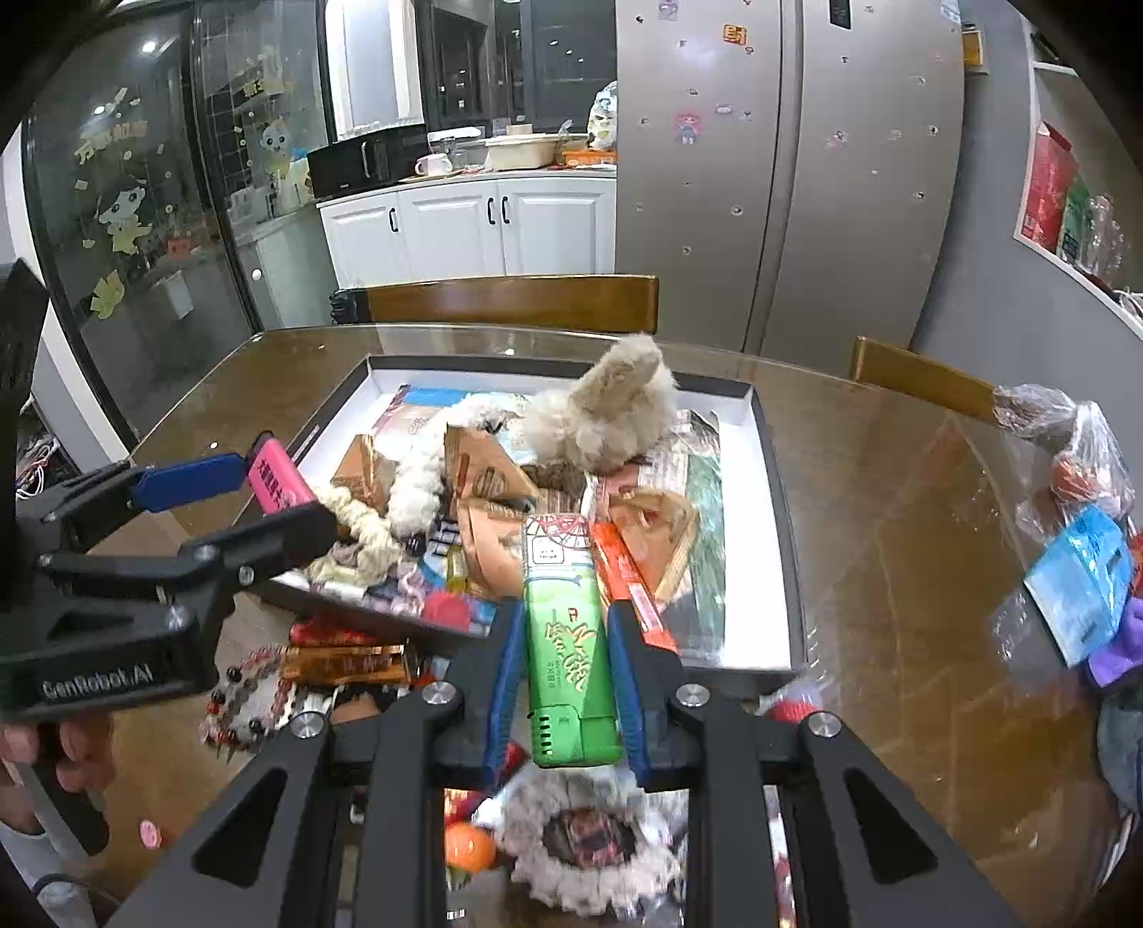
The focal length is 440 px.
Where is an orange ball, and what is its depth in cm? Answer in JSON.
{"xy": [468, 845], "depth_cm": 12.8}
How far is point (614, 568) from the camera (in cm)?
21.4
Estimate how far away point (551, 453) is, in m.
0.26
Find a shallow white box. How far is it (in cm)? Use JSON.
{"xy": [774, 528], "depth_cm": 22.4}
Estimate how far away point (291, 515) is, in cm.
11.4
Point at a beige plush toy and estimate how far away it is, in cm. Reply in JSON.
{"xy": [614, 414], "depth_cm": 25.2}
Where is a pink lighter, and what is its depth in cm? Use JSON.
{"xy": [275, 482], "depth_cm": 14.7}
